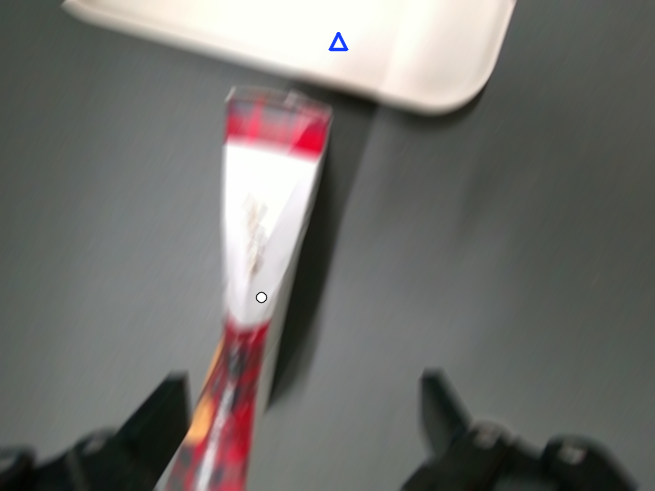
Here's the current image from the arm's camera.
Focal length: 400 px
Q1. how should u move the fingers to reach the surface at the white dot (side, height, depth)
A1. Left 16 mm, up 34 mm, forward 1 mm.

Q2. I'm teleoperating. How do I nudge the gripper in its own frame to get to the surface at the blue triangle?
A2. Right 17 mm, up 162 mm, forward 96 mm.

